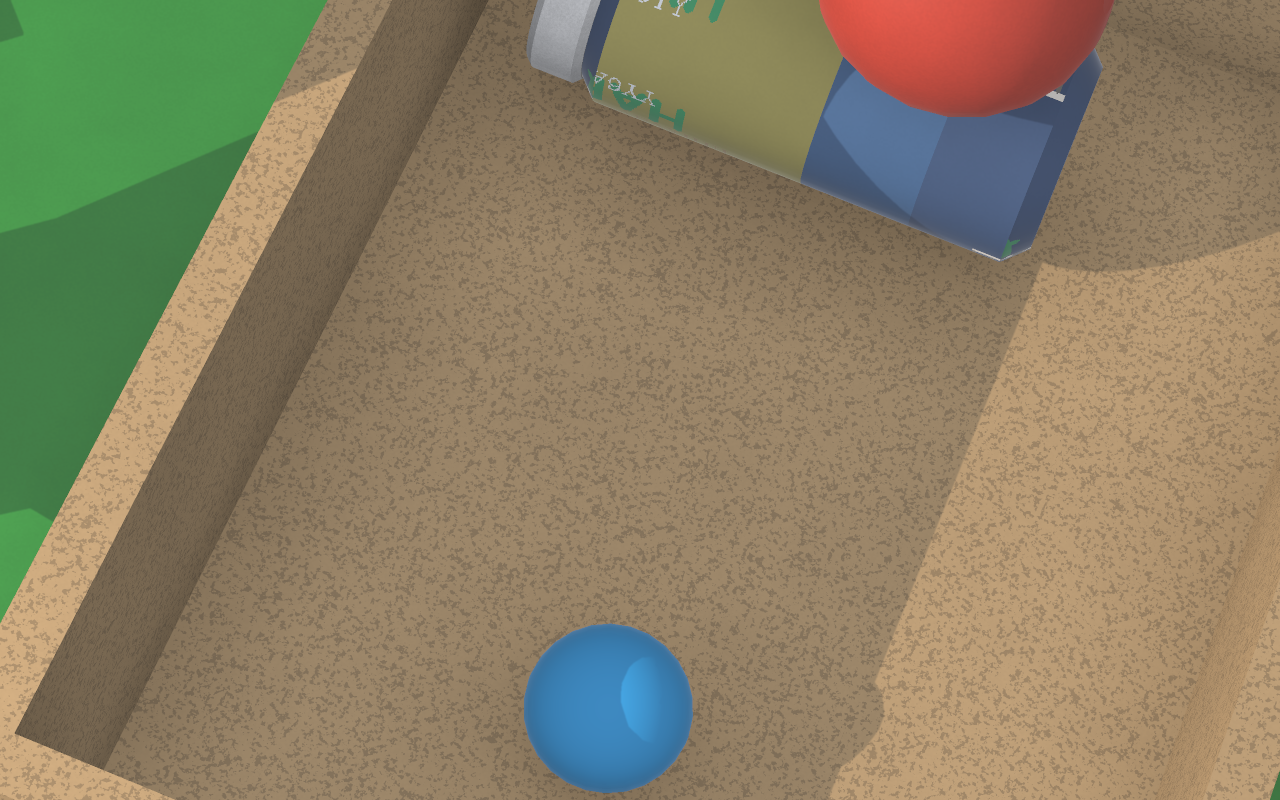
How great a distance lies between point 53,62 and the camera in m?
1.092

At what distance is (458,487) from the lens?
1.043 meters

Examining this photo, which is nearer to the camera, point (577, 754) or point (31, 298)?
point (577, 754)

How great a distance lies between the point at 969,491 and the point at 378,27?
0.202m

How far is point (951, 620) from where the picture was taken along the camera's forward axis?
1.043m

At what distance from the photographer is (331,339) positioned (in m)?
1.059

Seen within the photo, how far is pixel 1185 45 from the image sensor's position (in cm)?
112.9

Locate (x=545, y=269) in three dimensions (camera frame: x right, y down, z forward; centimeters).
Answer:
(-2.4, -3.3, 107.6)

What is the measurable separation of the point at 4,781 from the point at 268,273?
0.144 metres

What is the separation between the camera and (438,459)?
104.6cm

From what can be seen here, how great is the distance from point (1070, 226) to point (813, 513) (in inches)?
4.42

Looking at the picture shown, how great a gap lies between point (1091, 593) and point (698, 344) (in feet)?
0.384

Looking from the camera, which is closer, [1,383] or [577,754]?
[577,754]

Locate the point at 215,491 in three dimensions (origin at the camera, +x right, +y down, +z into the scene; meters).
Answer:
(-0.100, 0.022, 0.997)

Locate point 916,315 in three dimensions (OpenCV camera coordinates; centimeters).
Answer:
(7.1, -2.2, 108.3)

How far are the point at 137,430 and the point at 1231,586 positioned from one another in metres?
0.295

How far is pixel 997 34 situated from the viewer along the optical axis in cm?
98.5

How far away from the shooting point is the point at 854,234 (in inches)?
43.02

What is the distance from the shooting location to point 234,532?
1030mm

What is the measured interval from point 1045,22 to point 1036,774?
18.3 centimetres

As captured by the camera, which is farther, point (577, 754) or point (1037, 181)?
point (1037, 181)
